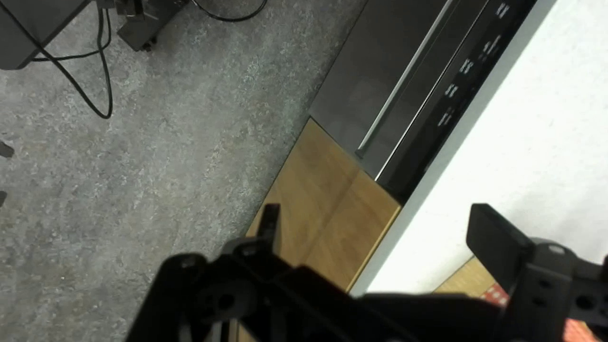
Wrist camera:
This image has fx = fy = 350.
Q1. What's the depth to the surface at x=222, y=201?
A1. Estimated at 121.9 centimetres.

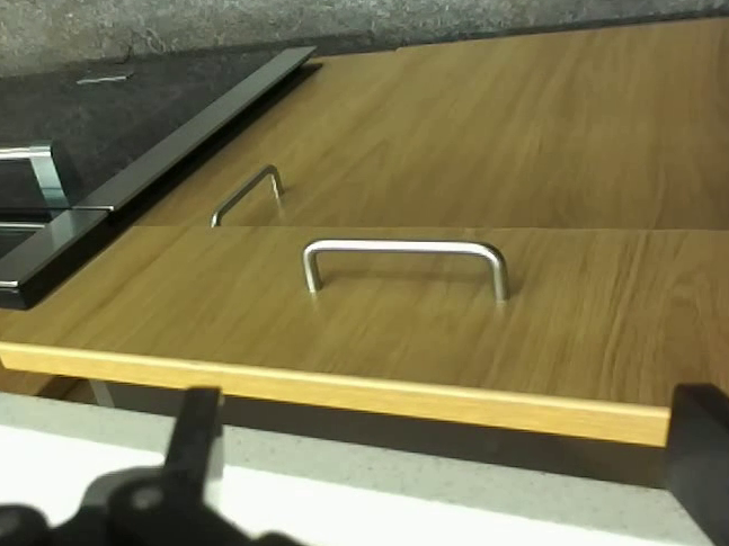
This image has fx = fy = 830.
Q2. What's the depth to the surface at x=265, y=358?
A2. Estimated at 42.2 centimetres.

